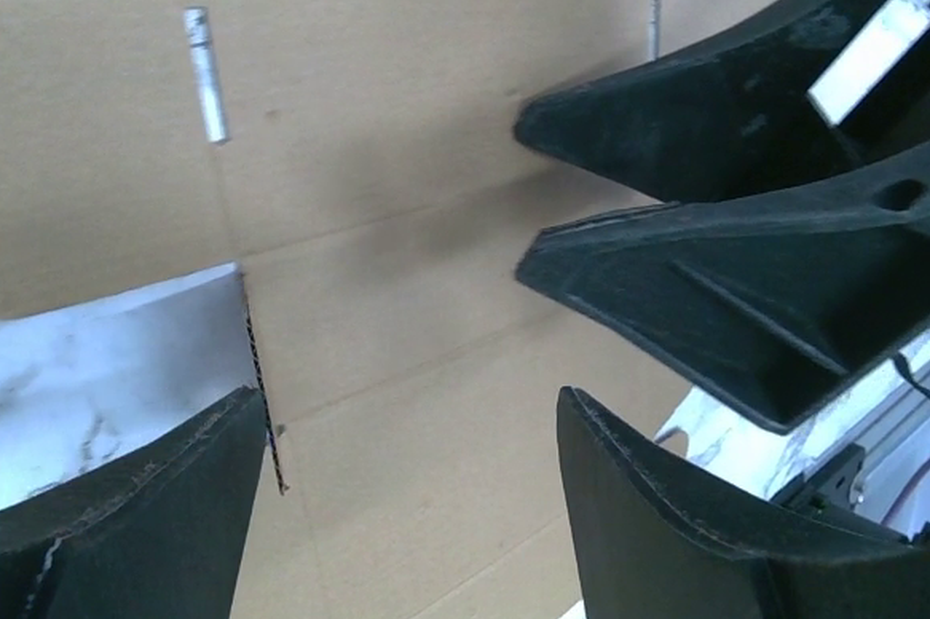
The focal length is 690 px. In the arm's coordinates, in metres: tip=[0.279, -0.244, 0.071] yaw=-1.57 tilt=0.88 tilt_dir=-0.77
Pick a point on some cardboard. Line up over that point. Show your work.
Cardboard: pixel (0, 182)
Spot straight below the gripper: (281, 338)
Gap right in the image ≈ -0.060 m
Gap up in the image ≈ 0.046 m
Image right, in the arm's axes = (cos(yaw), sin(yaw)) = (cos(-1.57), sin(-1.57)) = (0.001, -1.000)
Image up, in the arm's axes = (-sin(yaw), cos(yaw)) = (1.000, 0.001)
Move = gap right * image right + gap up * image up = -0.060 * (0.001, -1.000) + 0.046 * (1.000, 0.001) = (0.046, 0.060) m
New position = tip + move = (0.279, -0.244) + (0.046, 0.060) = (0.325, -0.184) m
Distance to move = sqrt(0.046^2 + 0.060^2) = 0.076 m
Lined up before moving (within 0.02 m)? 0.076 >= 0.02, so no
